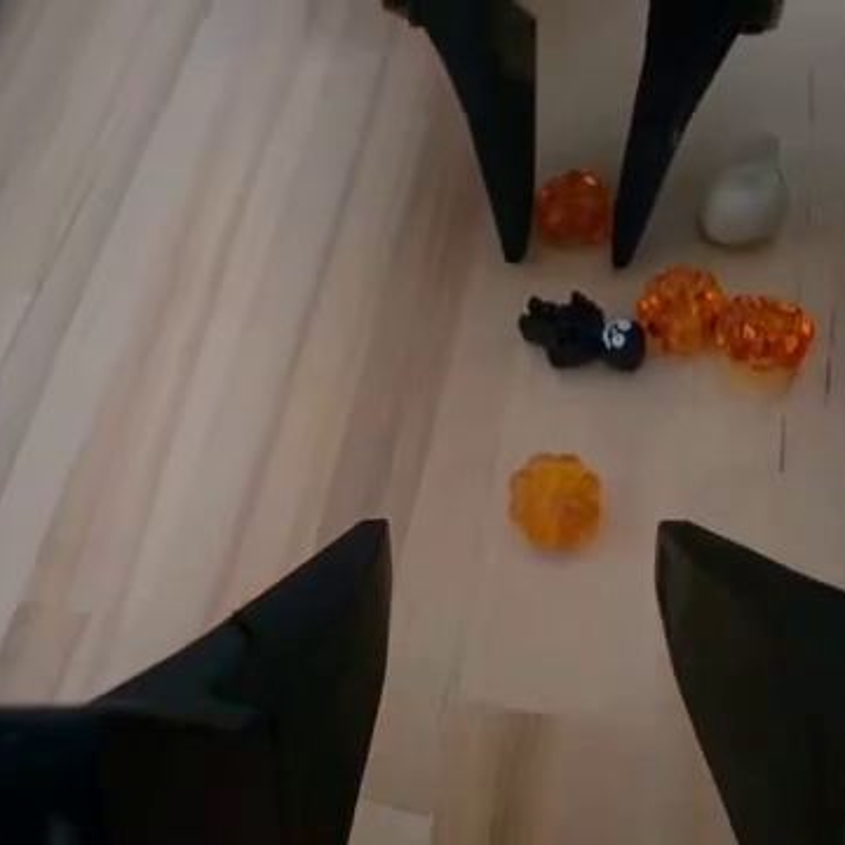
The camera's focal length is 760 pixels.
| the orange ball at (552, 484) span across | 2.2 centimetres |
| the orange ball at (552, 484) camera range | 18.6 centimetres |
